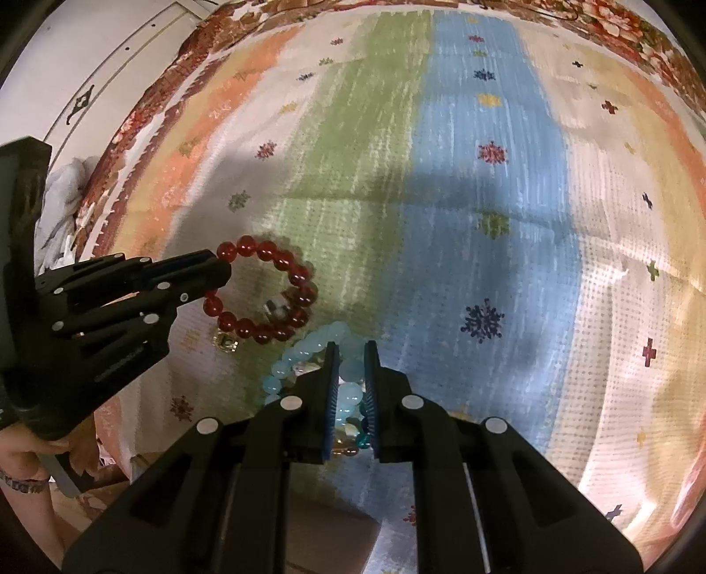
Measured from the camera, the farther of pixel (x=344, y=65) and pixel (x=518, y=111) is pixel (x=344, y=65).
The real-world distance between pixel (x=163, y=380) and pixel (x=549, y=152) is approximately 0.352 m.
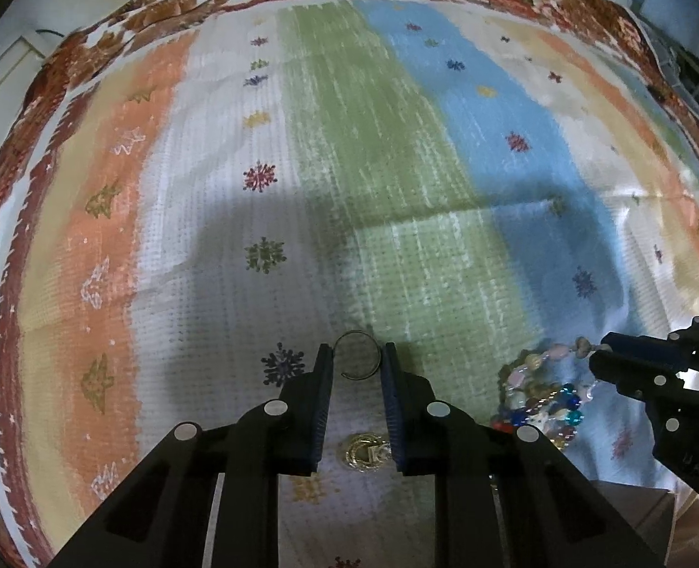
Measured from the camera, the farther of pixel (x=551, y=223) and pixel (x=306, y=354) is pixel (x=551, y=223).
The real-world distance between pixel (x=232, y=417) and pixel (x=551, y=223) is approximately 0.222 m.
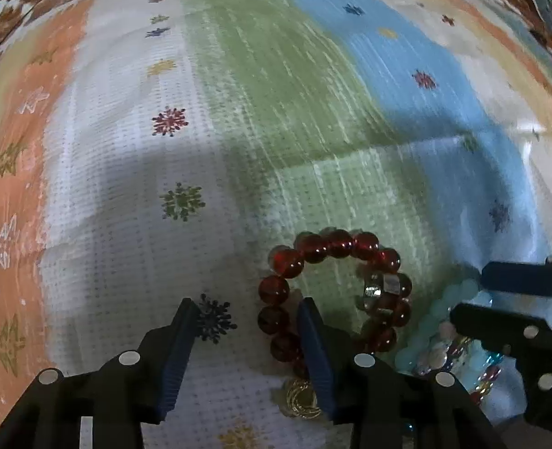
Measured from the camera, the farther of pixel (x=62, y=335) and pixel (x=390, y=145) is pixel (x=390, y=145).
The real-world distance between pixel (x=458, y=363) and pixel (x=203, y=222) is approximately 0.151 m.
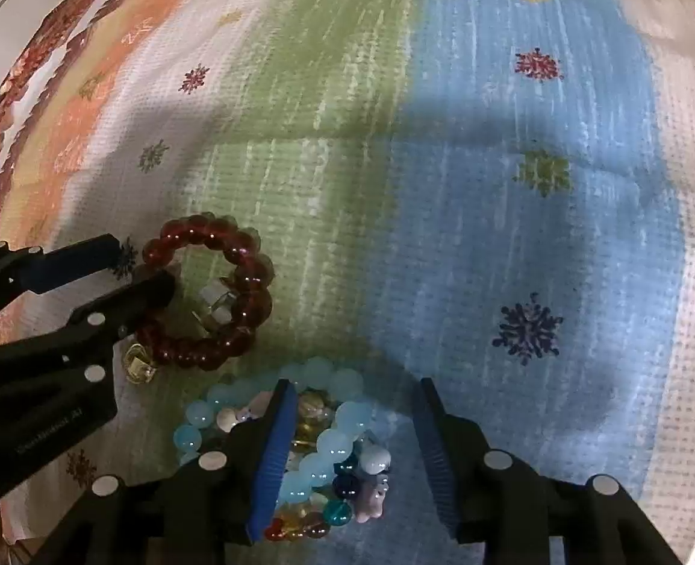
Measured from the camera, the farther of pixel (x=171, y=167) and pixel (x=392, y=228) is pixel (x=171, y=167).
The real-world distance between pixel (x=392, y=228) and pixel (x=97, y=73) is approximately 0.320 m.
